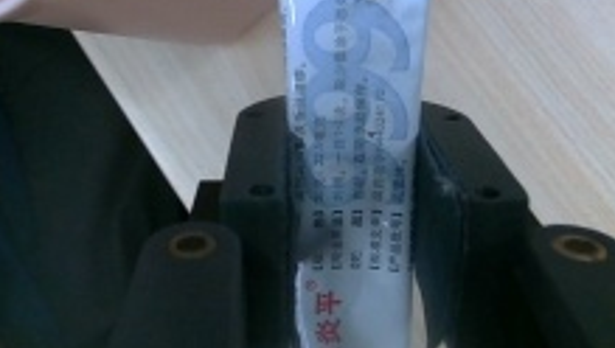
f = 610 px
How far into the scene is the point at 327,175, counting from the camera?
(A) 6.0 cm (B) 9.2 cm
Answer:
B
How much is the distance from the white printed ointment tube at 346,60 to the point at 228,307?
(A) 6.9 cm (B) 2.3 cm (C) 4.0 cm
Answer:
C
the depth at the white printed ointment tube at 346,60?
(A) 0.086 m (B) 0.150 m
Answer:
A
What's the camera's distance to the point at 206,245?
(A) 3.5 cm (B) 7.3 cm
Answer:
B
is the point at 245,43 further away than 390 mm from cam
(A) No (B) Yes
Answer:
A
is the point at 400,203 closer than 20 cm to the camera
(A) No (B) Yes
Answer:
B
